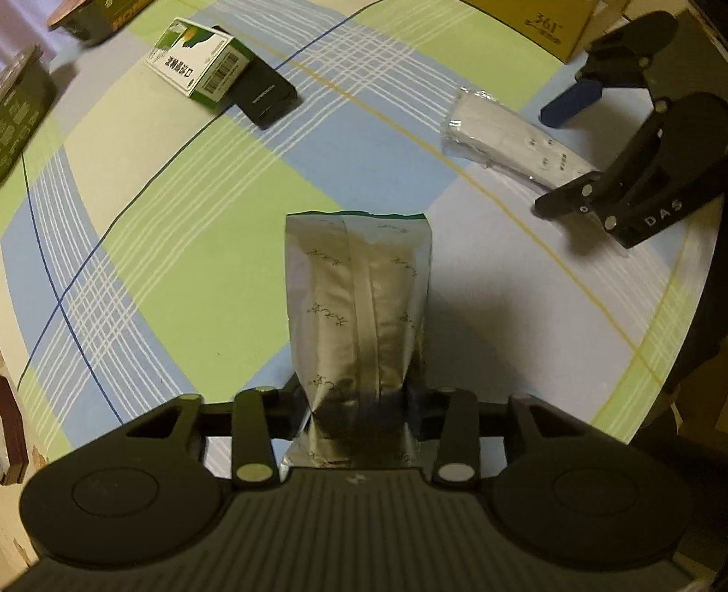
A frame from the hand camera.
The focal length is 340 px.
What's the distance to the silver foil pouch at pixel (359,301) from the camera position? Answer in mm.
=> 98mm.
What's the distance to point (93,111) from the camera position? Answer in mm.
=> 241mm.
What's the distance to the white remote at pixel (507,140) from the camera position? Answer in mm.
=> 194mm.
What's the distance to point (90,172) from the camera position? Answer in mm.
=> 228mm.
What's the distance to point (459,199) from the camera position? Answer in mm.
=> 203mm.
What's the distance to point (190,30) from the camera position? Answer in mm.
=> 192mm.
